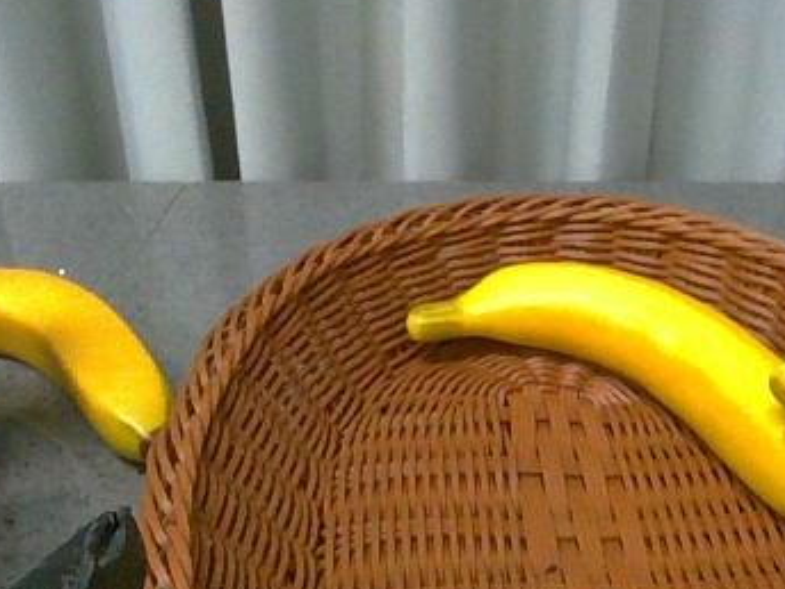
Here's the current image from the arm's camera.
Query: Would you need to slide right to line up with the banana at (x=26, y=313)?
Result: no
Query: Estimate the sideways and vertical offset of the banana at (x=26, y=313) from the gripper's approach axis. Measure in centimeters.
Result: 17.7 left; 12.5 down
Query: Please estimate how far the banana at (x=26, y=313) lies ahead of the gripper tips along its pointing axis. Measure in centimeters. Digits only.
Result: 26.9
